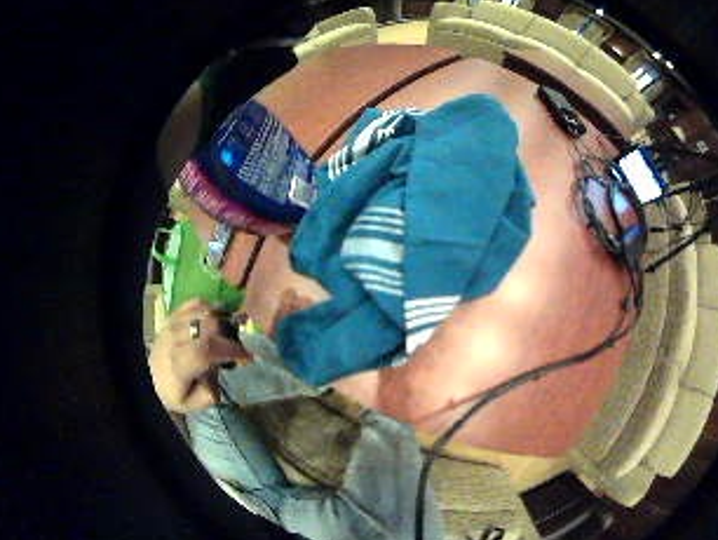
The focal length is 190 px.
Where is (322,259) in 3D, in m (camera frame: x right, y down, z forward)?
(-0.037, -0.010, 0.193)

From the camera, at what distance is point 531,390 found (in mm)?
140

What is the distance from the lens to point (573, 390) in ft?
0.37

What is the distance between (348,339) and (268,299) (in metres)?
0.12

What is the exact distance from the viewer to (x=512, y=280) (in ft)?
0.55

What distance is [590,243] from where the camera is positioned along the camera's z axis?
0.14m

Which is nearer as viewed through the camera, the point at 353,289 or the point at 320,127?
the point at 353,289

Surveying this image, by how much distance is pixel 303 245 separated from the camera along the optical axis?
0.19 meters

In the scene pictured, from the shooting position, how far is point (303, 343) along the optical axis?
0.19m

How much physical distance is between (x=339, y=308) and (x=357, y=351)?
4.5 centimetres

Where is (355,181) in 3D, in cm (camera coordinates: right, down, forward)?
(-0.7, -7.9, 16.7)

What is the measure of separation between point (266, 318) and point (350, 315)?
0.398ft

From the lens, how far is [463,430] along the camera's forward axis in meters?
0.16

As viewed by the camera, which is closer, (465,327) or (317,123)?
(465,327)

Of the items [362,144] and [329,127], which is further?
[329,127]

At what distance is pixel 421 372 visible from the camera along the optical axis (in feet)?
0.59

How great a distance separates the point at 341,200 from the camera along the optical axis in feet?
0.57

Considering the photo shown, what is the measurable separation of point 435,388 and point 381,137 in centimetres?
27.6

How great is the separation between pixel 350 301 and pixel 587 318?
13.30 inches

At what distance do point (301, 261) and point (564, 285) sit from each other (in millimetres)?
328

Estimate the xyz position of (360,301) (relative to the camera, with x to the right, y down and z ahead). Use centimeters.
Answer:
(0.1, 3.0, 18.4)
